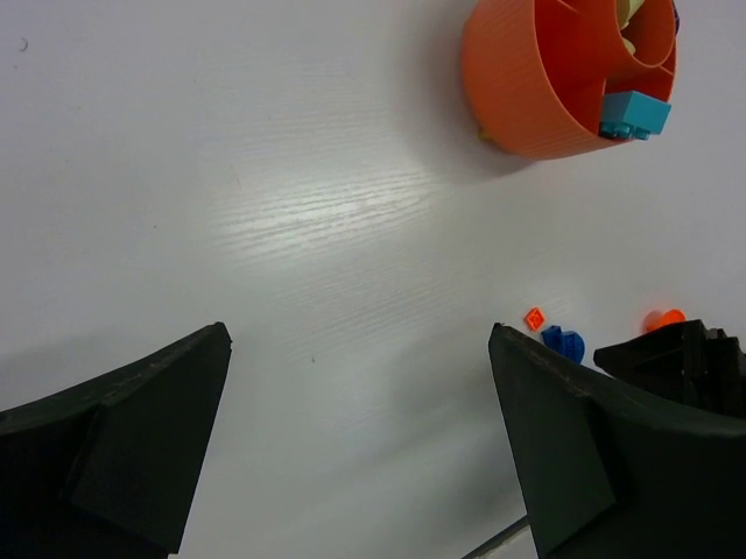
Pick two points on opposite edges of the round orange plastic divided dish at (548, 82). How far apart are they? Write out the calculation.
Actual span ≈ 16.0 cm
Edge pixels: (463, 79), (674, 79)
Span in pixels = 674 − 463 = 211 px
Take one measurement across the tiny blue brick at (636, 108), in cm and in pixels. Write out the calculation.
Actual span ≈ 2.9 cm
Edge pixels: (632, 136), (639, 92)
Span in pixels = √((639 − 632)² + (136 − 92)²) = 45 px
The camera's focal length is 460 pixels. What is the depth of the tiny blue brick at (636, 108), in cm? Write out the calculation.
Depth = focal length × actual span / span in pixels = 460 × 2.9 / 45 = 29.6 cm
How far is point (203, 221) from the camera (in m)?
0.286
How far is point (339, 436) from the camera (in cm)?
33.0
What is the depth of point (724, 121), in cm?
54.3
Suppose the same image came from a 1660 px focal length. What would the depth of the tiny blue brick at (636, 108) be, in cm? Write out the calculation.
Depth = focal length × actual span / span in pixels = 1660 × 2.9 / 45 = 107.0 cm
